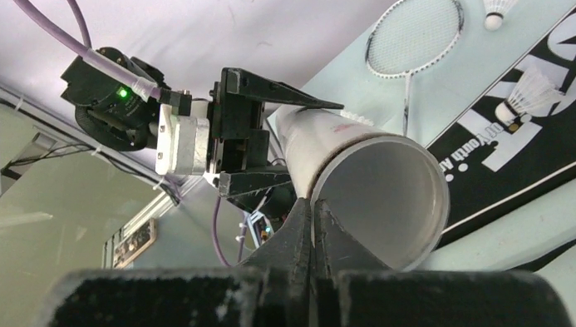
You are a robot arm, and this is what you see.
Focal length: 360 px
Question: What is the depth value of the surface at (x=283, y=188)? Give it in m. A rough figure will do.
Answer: About 0.64 m.

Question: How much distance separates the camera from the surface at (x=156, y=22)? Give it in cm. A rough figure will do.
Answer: About 71 cm.

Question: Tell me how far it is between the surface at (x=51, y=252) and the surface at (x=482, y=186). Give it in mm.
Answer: About 1150 mm.

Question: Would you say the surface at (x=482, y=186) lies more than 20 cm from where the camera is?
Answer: Yes.

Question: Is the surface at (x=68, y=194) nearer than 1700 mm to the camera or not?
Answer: Yes.

